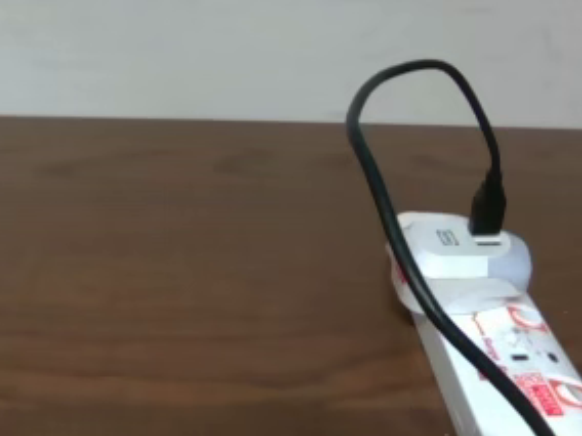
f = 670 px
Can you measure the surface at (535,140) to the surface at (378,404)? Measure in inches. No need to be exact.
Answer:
14
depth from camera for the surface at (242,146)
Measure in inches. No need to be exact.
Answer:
22
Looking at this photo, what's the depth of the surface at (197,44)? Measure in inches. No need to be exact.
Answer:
22
